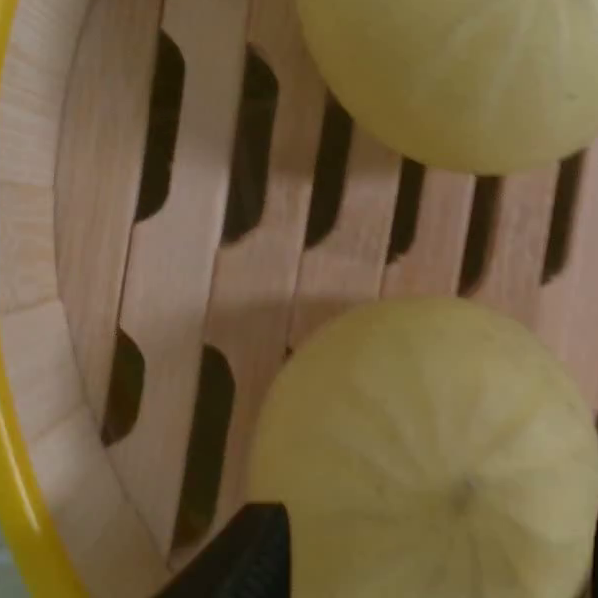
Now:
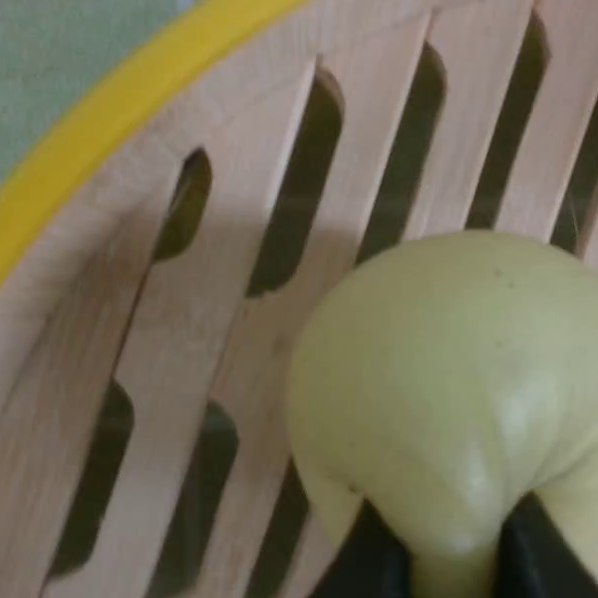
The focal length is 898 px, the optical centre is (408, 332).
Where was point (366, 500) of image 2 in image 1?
on the gripper
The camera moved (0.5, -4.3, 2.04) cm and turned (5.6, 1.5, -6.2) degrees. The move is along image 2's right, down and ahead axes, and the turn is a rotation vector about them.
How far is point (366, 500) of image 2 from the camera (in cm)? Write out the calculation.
Same point in image 1: it moves with the camera, so can't triangulate
Estimated depth ≈ 10.8 cm
